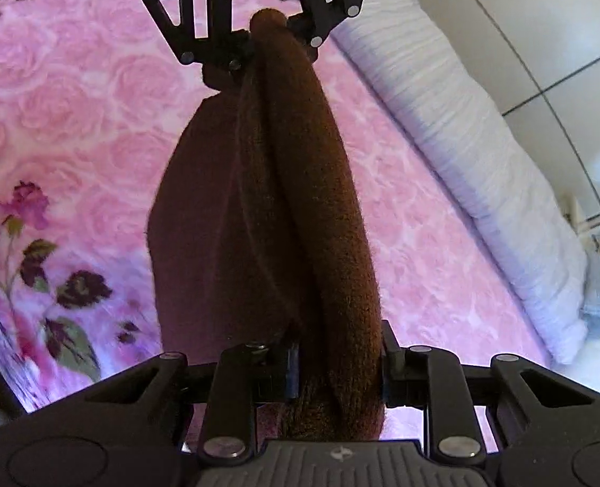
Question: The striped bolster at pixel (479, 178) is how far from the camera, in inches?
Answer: 36.6 in

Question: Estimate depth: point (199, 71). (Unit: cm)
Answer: 59.3 cm

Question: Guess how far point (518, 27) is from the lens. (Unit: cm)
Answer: 163.9 cm

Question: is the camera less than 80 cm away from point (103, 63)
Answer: yes

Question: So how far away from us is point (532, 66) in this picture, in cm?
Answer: 170.7 cm

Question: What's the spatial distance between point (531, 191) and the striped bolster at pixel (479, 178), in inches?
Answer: 10.4 in

